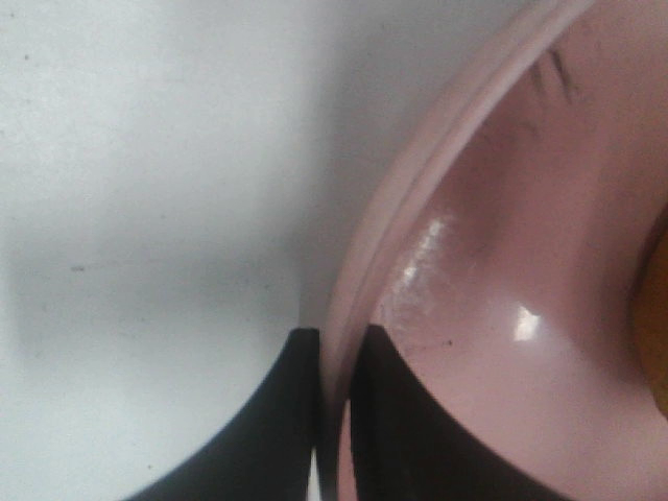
distance camera the point at (185, 314)
(a) 24.1 cm
(b) 11.8 cm
Answer: b
I want to know how far the point at (606, 286) is from the camera.
(a) 8.7 cm
(b) 13.6 cm
(c) 5.5 cm
Answer: b
In this picture, how far from the camera is the point at (199, 98)?
(a) 10.3 cm
(b) 2.9 cm
(c) 5.5 cm
Answer: a
I want to know how far the point at (551, 351) is from the camera.
(a) 13.9 cm
(b) 8.1 cm
(c) 4.7 cm
Answer: a
Camera-to-point at (492, 392) range?
(a) 13.7 cm
(b) 7.3 cm
Answer: a
is the point at (520, 268) further away than 6.6 cm from cam
(a) Yes
(b) No
Answer: a
The point at (208, 36) is how far from the camera?
(a) 10.0 cm
(b) 2.3 cm
(c) 6.1 cm
(d) 3.8 cm
Answer: a
